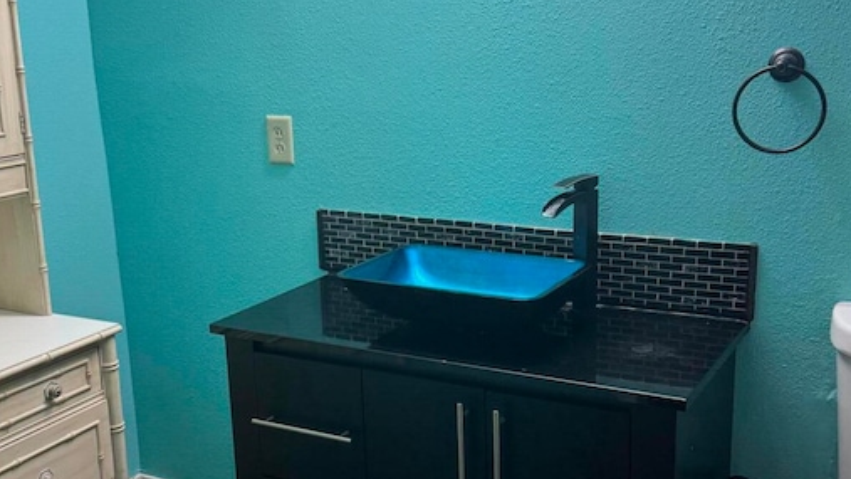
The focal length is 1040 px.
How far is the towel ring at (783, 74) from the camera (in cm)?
193.6
